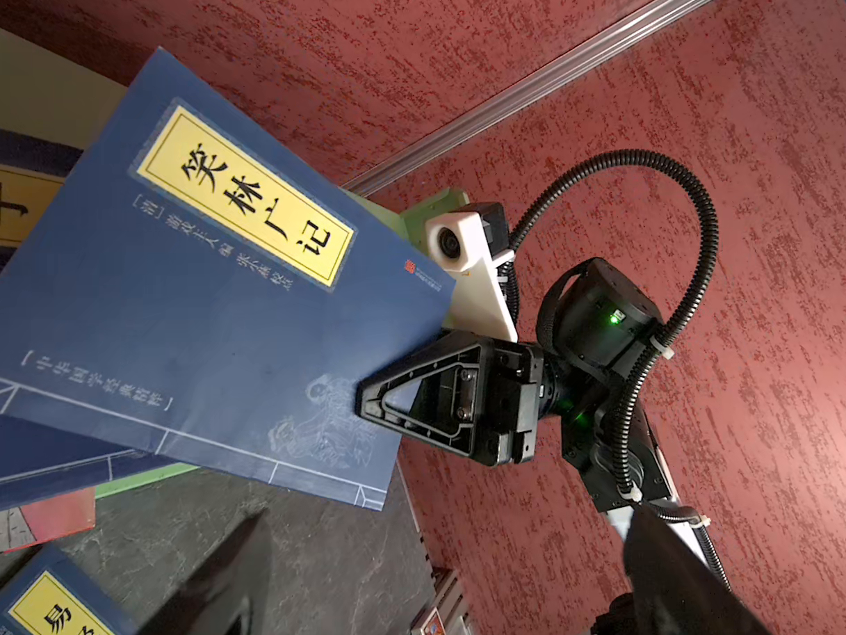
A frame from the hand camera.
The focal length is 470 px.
Input: Would panning the wrist camera slightly left bring the blue book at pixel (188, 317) nearer the image centre?
Output: yes
Input: If the camera rolled a full turn around its lens axis, which side of the image would the blue book be on, left or right?
Output: left
